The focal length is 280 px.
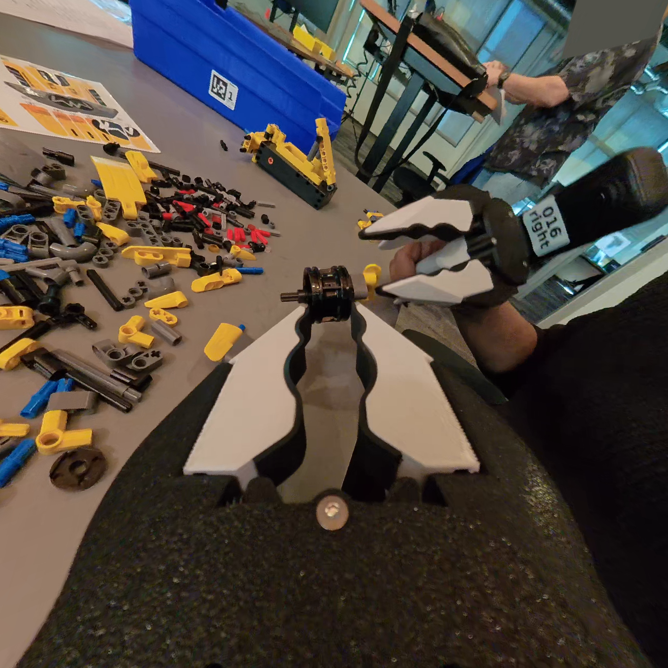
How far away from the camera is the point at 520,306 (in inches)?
134.57

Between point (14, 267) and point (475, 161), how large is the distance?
2.57m

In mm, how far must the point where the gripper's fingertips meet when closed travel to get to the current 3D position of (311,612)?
125

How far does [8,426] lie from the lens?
0.10 metres

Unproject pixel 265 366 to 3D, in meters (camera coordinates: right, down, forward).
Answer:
(-0.022, 0.011, 0.092)

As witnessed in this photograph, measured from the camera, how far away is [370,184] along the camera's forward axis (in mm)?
3118

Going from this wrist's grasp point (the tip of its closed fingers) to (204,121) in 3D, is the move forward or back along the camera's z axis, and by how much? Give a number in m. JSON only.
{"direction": "forward", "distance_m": 0.236}

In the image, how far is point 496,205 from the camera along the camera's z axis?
0.23 meters

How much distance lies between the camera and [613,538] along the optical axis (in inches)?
6.06

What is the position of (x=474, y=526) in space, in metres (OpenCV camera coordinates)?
(0.025, 0.034, 0.050)

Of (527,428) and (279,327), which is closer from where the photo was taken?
(279,327)

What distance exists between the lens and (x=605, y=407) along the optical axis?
192 mm

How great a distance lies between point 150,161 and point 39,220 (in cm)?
12.9

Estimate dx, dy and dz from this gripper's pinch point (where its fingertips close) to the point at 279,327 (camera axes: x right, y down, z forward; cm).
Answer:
(-2.2, 1.2, -4.0)

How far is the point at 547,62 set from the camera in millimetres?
4258

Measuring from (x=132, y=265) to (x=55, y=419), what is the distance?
0.11 meters

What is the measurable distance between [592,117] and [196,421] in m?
1.99

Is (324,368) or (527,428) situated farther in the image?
(527,428)

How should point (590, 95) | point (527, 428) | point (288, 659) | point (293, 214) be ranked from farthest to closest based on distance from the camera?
point (590, 95) → point (293, 214) → point (527, 428) → point (288, 659)

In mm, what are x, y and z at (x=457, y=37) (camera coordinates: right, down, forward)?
(530, -1274, 1204)

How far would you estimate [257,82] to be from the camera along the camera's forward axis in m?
0.39

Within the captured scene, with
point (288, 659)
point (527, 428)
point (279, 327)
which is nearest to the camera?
point (288, 659)

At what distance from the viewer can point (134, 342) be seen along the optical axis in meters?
0.15

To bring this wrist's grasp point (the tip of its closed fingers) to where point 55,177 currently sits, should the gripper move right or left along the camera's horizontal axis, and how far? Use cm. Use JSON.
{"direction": "left", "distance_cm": 19.3}

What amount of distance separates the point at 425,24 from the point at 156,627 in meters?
1.79

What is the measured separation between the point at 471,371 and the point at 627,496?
0.31 meters

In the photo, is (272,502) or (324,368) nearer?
(272,502)
